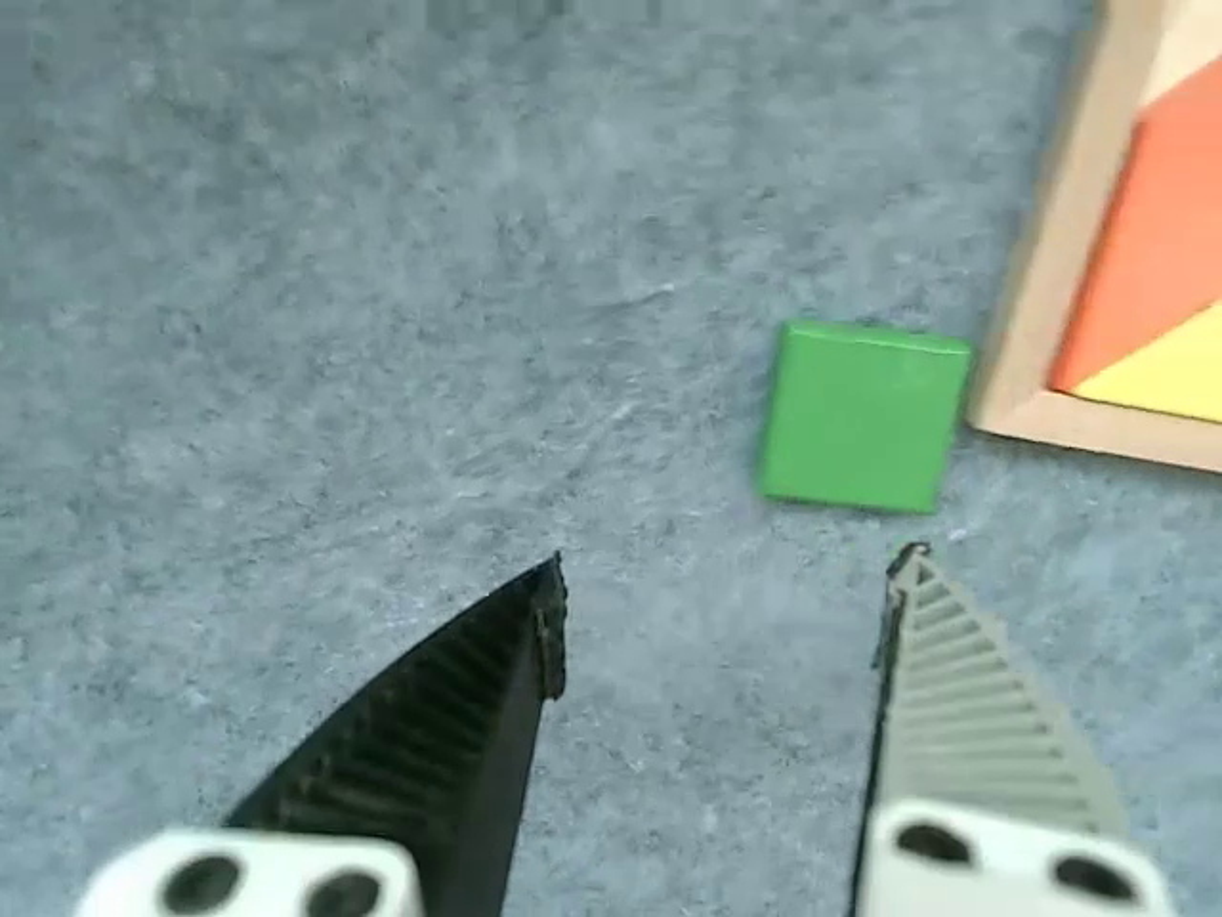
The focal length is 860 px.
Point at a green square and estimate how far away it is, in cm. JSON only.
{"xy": [863, 419], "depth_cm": 16.7}
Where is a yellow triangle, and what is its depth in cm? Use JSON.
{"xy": [1169, 377], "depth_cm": 16.1}
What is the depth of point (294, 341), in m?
0.17
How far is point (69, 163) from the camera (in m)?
0.16
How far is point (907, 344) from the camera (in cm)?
16.2
